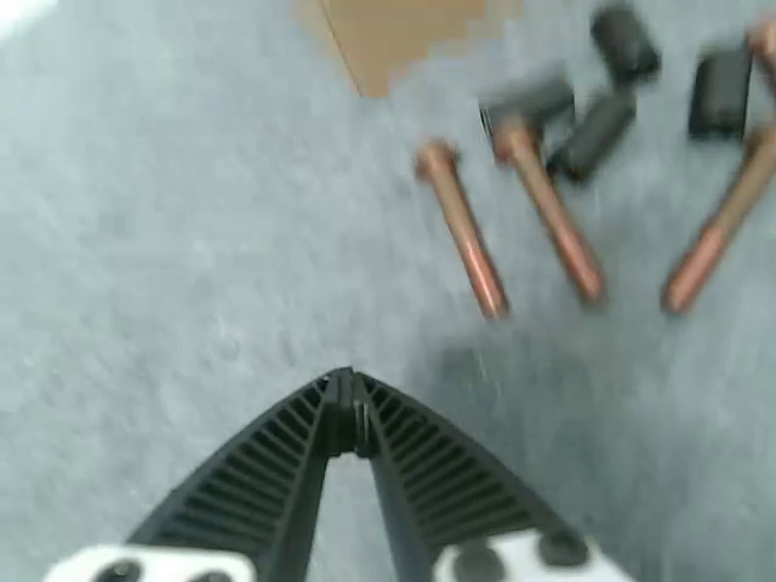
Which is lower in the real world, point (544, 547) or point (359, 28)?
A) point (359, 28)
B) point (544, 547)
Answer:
A
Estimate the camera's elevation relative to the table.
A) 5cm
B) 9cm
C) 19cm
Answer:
C
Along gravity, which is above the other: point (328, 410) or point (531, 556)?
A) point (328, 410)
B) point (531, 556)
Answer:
B
